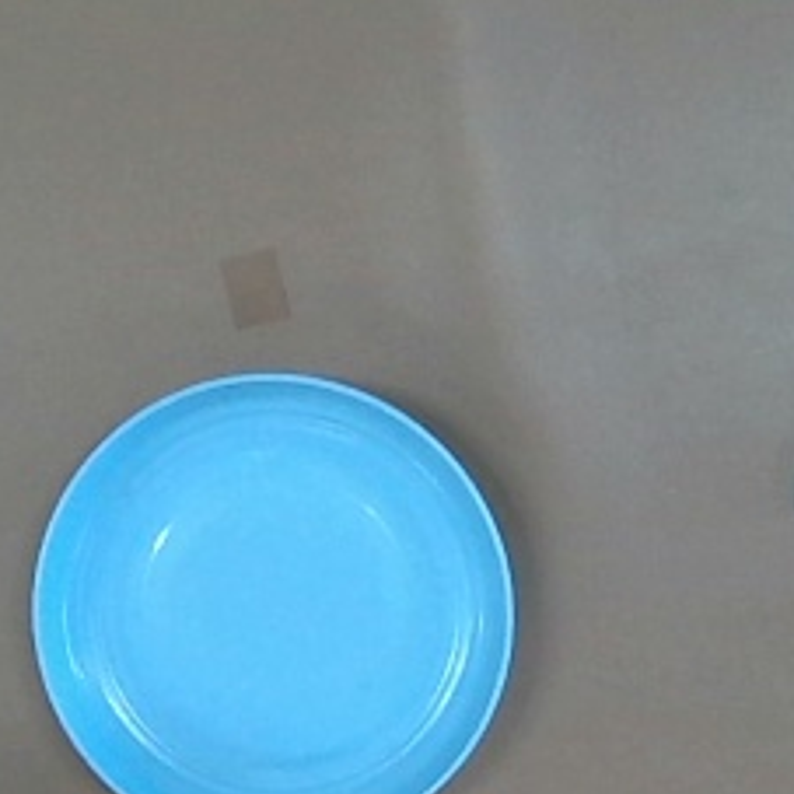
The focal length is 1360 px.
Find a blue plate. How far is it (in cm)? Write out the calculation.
Location: (271, 575)
Endpoints: (104, 444), (443, 783)
Apparent size = √((443 − 104)² + (783 − 444)²) = 479 px
Real size ≈ 19.8 cm
Depth = focal length × real size / apparent size = 1360 × 19.8 / 479 = 56.2 cm
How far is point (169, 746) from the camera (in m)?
0.580
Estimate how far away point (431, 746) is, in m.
0.569
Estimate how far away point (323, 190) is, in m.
0.563
